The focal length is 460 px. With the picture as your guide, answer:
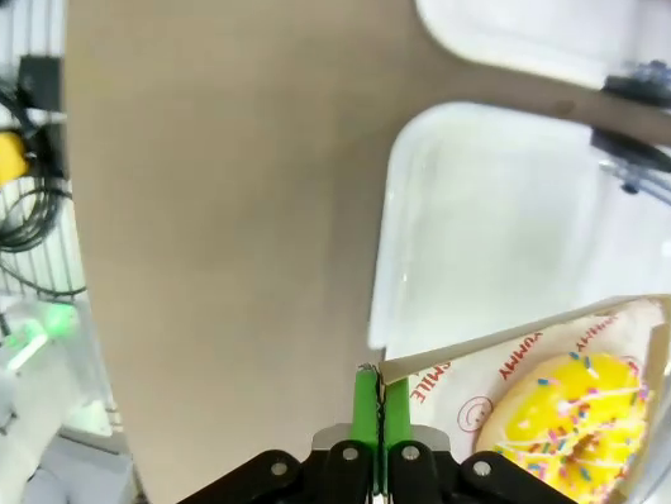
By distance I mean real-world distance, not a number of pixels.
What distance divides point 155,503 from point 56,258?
1.072 feet

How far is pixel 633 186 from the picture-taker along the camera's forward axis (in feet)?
0.794

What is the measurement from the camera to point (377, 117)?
288 millimetres

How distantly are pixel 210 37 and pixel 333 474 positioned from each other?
0.270 m

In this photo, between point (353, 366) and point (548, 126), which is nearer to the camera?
point (548, 126)

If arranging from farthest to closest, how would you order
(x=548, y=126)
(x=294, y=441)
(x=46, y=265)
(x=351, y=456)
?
(x=46, y=265) > (x=294, y=441) > (x=548, y=126) > (x=351, y=456)

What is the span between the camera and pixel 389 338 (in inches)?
13.00

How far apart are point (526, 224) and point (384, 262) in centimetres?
10.7

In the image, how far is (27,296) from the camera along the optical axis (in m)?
0.519

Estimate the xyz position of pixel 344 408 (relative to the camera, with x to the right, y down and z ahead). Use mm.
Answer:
(8, 139, 391)

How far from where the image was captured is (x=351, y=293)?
1.123ft

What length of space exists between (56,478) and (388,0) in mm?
2040

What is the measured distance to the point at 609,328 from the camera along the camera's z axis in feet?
0.536

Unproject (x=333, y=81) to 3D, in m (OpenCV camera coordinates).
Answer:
(-0.002, -0.108, 0.279)

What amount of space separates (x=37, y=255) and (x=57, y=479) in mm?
1565

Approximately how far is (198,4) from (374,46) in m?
0.118

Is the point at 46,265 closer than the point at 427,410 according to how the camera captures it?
No

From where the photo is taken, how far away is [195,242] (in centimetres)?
33.0

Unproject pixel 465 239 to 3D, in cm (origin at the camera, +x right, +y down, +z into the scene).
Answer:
(9.1, -0.9, 31.4)

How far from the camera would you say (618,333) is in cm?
16.4

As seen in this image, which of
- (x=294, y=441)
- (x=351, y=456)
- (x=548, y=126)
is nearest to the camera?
(x=351, y=456)

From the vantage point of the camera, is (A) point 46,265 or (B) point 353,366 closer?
(B) point 353,366

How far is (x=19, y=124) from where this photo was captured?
1.379ft
